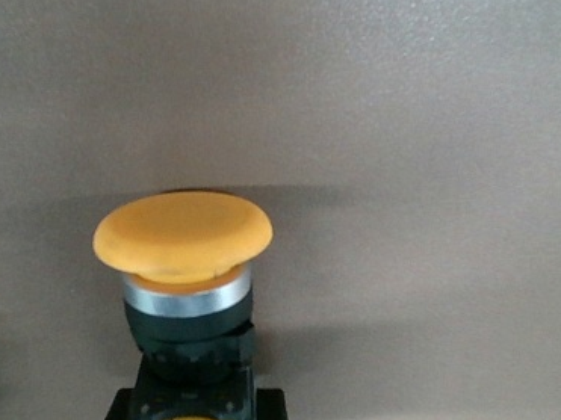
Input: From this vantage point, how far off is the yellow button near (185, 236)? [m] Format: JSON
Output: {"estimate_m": 0.12}
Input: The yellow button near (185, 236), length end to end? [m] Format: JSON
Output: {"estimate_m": 0.04}
